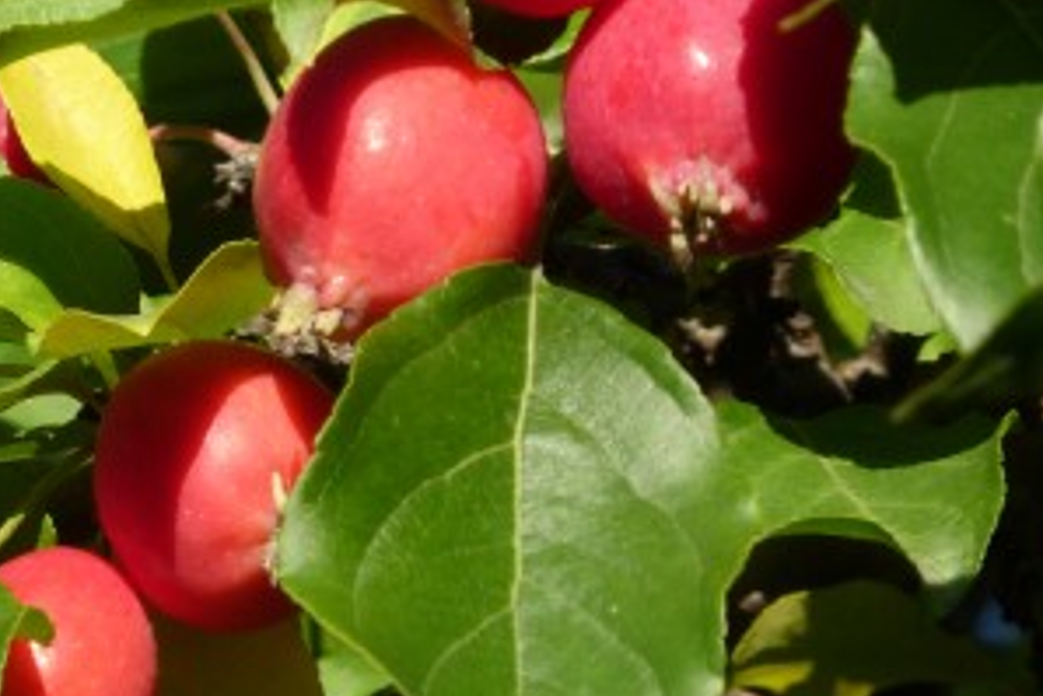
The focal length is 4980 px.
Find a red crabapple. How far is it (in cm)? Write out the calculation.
Pixel: (397, 173)
Edge pixels: (271, 274), (512, 78)
Span in the image = √((512 - 271)² + (274 - 78)²) = 311 px
Real span ≈ 3.0 cm
Depth = focal length × real span / span in the image = 4980 × 3.0 / 311 = 48.0 cm
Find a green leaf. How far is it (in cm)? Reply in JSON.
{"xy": [530, 561], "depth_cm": 46.9}
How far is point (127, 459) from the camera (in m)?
0.499
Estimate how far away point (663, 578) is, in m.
0.464
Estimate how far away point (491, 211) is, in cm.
48.7
